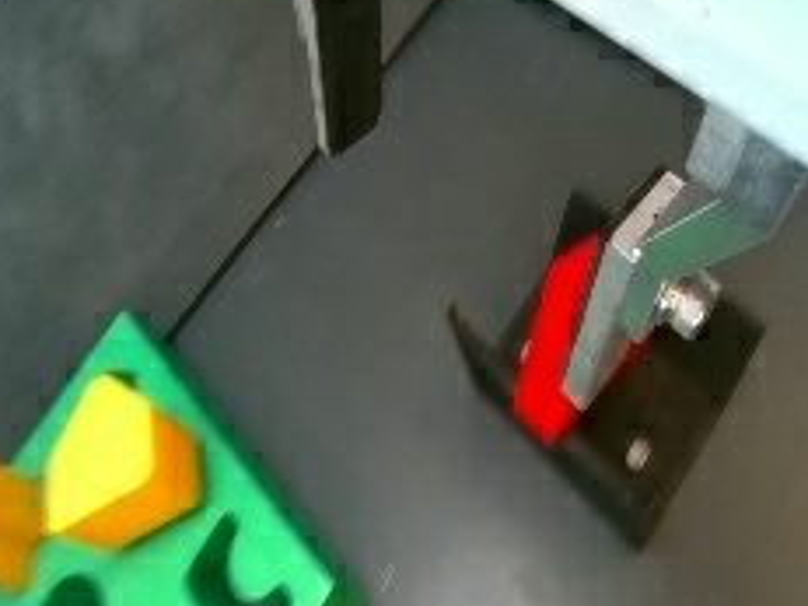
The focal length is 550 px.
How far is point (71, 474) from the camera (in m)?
0.286
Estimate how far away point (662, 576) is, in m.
0.285
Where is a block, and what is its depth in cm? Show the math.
Position in the image: (120, 467)
Endpoints: (58, 442), (184, 509)
Apparent size = sqrt((184 - 58)^2 + (509 - 442)^2) = 143 px
Physical size: about 7.3 cm
Depth = focal length * physical size / apparent size = 550 * 7.3 / 143 = 28.1 cm
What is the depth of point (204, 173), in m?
0.424
